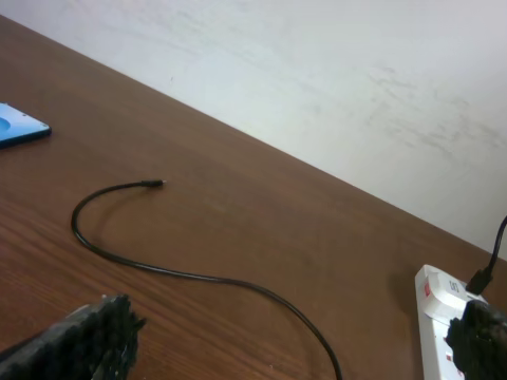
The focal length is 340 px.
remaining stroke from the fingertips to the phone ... 290 mm
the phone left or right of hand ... Left
